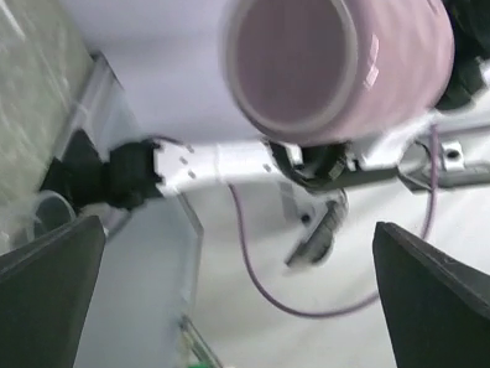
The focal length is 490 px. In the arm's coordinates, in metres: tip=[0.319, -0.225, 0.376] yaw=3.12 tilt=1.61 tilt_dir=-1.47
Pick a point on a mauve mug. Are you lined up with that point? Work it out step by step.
Mauve mug: at (338, 43)
Spot straight below the gripper: left of the picture
Gap right in the picture ≈ -0.006 m (measured parallel to the ground, though from here the point appears right of the landing spot)
Gap up in the picture ≈ 0.083 m
Picture right, in the arm's axes = (cos(yaw), sin(yaw)) = (cos(3.12), sin(3.12)) = (-1.000, 0.022)
Picture up, in the arm's axes = (-sin(yaw), cos(yaw)) = (-0.022, -1.000)
Move = gap right · picture right + gap up · picture up = -0.006 · (-1.000, 0.022) + 0.083 · (-0.022, -1.000) = (0.004, -0.083) m
Goal = tip + move = (0.319, -0.225) + (0.004, -0.083) = (0.323, -0.308) m
Distance to move = √(0.004² + (-0.083)²) = 0.083 m
Lined up (within 0.02 m)? 0.083 ≥ 0.02, so no
